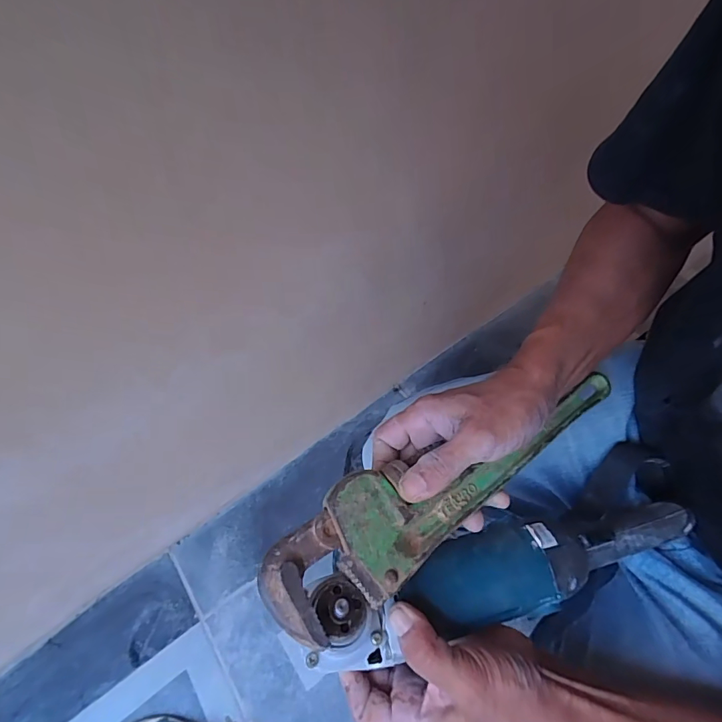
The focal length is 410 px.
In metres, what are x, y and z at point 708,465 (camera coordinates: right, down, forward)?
(0.259, 0.078, 0.309)

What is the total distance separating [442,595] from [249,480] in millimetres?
544

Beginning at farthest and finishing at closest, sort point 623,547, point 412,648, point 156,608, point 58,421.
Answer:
point 156,608 → point 58,421 → point 623,547 → point 412,648

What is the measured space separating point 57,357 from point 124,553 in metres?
0.398

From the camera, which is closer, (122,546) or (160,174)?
(160,174)

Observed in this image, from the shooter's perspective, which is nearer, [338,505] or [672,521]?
[338,505]

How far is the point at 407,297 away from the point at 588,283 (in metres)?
0.389

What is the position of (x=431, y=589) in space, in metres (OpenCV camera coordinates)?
(0.047, 0.152, 0.277)

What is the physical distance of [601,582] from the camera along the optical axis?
0.368 m

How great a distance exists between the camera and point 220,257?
0.433 meters

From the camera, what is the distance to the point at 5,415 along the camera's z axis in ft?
1.288

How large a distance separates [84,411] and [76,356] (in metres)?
0.064

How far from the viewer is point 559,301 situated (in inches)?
12.59

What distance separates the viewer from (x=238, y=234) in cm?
42.3

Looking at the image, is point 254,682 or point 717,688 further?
point 254,682

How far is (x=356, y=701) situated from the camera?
0.274 m

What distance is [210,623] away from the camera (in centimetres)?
64.5

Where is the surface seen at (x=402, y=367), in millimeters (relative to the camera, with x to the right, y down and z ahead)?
(88, 13, 873)

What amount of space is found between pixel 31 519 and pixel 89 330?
25.1 cm

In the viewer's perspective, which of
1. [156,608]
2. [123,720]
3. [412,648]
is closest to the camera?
[412,648]

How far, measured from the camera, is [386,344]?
762mm

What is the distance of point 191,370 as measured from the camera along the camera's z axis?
0.499 meters

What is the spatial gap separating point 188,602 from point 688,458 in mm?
699
